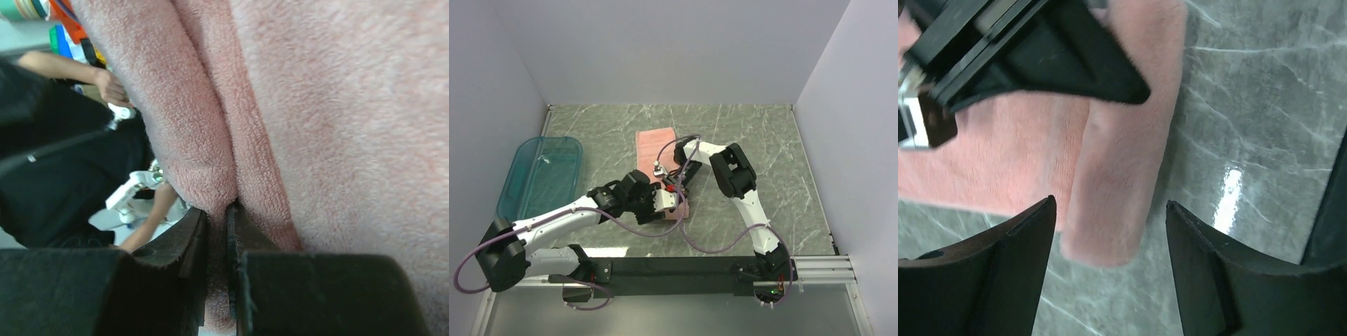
**distance from camera to the glossy tabletop at (x=1252, y=140)? Measure in centimeters. Round it.**
approx. 22cm

**The spot at pixel (x=1182, y=203) and the towel at (x=1107, y=212): which one is nearer to the camera?**
the towel at (x=1107, y=212)

**Which one's further back, the spot at pixel (x=1226, y=91) or the spot at pixel (x=1012, y=186)?**
the spot at pixel (x=1012, y=186)

**Looking at this photo, what's the depth of the spot at pixel (x=1265, y=86)? Measure in centimeters. Round it.**
approx. 21cm

**How far away from the viewer does the spot at pixel (x=1199, y=187) sit? Measure in centimeters. Round it.**
approx. 23cm

